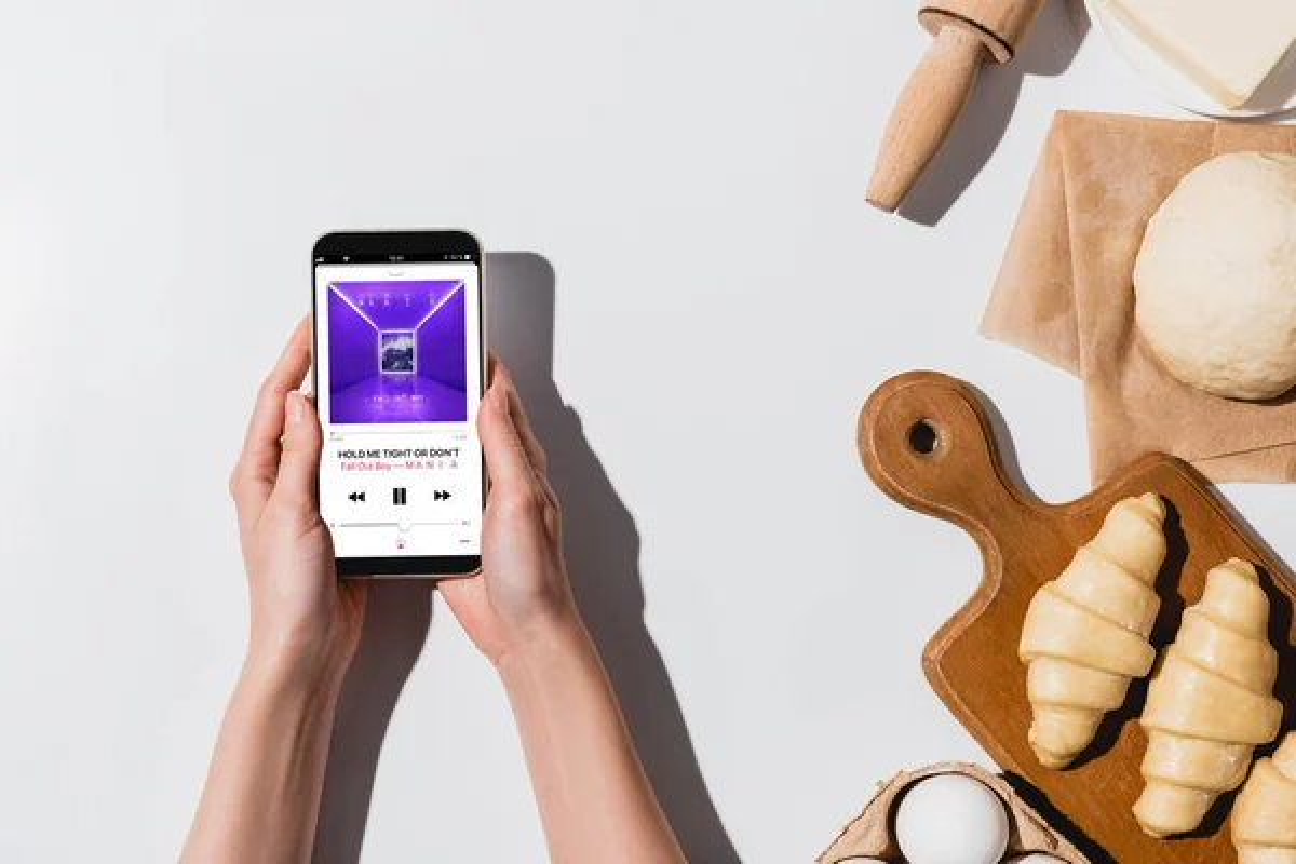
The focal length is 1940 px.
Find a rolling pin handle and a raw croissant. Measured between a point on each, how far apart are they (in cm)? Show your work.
Rolling pin handle: pixel (925, 113), depth ≈ 84.4 cm
Raw croissant: pixel (1094, 629), depth ≈ 82.2 cm
Offset across the image ≈ 23.2 cm
Depth offset = 84.4 − 82.2 = 2.2 cm
Total distance = √(offset across the image² + depth offset²) = √(23.2² + 2.2²) = 23.3 cm
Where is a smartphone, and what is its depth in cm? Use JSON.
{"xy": [402, 400], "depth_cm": 83.6}
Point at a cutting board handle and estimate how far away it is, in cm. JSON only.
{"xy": [938, 454], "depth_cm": 86.1}
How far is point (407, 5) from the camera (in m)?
0.877
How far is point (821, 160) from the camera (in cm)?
88.3
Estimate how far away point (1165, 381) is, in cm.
86.8
